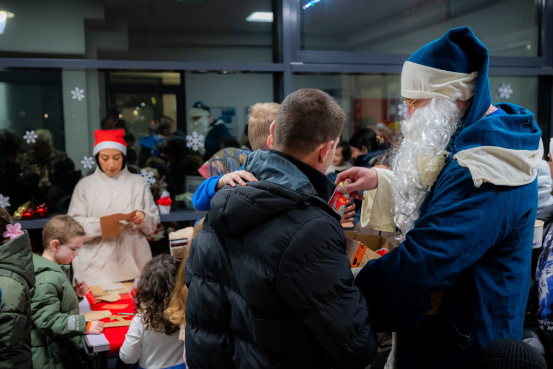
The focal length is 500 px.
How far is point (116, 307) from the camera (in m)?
3.777
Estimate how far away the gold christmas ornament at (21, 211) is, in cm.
461.3
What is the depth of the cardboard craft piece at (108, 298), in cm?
395.1
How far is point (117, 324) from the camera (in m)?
3.399
